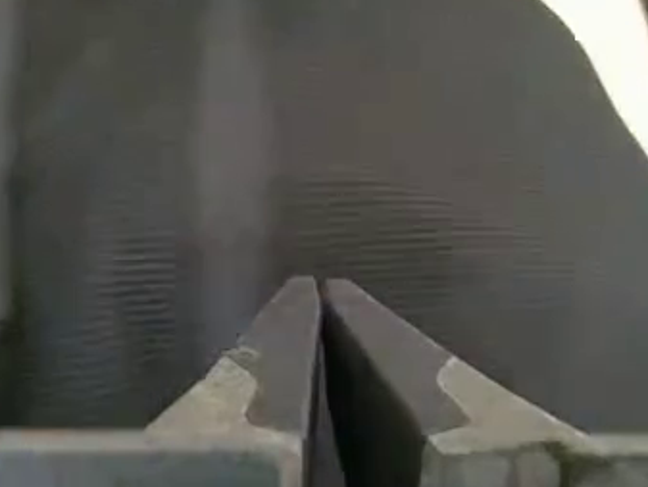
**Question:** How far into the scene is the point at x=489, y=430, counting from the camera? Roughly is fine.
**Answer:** Around 6 cm

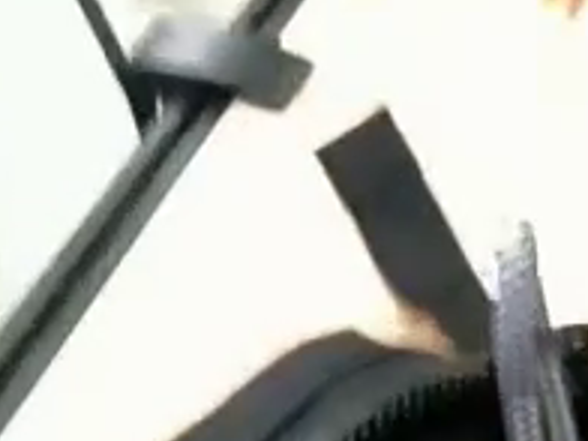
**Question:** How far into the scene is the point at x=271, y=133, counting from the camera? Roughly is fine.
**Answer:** Around 32 cm

